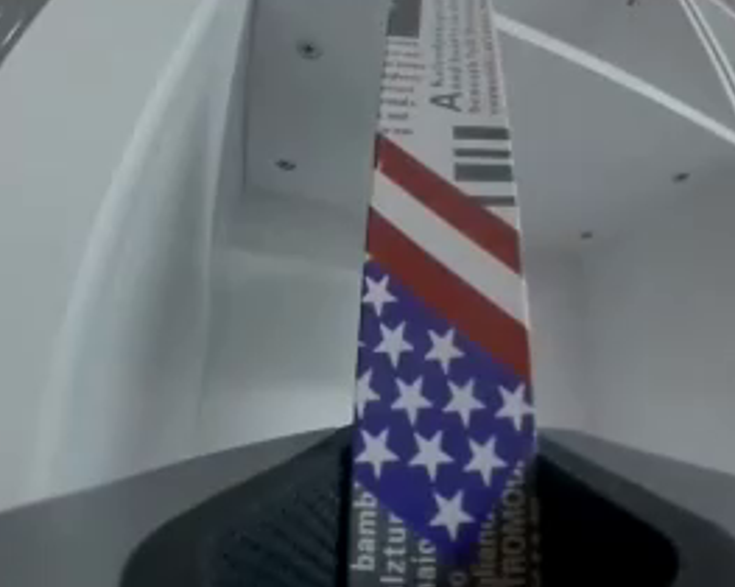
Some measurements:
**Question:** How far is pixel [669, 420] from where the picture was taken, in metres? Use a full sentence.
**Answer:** By my estimate, pixel [669, 420] is 0.311 meters from the camera.

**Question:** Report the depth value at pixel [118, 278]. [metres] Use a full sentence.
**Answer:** From the lens, pixel [118, 278] is about 0.113 meters away.

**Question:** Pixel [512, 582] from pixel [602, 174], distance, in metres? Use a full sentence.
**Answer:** Pixel [602, 174] lies at a distance from pixel [512, 582] of about 0.314 meters.

